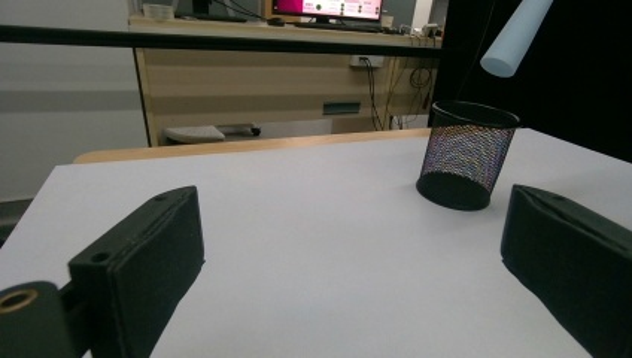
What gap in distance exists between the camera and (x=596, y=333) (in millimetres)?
68

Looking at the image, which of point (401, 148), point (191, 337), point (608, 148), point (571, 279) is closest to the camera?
point (571, 279)

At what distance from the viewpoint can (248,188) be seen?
0.353 metres

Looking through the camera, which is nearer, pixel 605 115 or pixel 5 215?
pixel 605 115

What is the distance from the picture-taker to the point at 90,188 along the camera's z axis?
0.327 meters

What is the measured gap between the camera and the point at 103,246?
0.061 metres

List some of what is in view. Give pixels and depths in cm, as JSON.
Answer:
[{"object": "cup", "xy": [468, 157], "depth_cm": 32.5}]

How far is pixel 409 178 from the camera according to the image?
40.8 centimetres

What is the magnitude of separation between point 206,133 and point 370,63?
1.000 metres

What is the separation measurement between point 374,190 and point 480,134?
4.87 inches

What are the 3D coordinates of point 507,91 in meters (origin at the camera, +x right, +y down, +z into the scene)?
(0.762, -0.349, 1.282)

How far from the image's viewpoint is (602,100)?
92.7 centimetres

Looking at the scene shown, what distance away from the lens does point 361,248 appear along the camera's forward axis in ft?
0.906

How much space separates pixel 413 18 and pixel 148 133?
3555 mm

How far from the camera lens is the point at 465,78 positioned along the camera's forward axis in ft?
4.645

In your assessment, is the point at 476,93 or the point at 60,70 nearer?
the point at 60,70

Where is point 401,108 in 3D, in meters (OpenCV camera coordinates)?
(0.467, -0.389, 1.776)

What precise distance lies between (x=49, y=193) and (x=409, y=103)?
1.708 metres
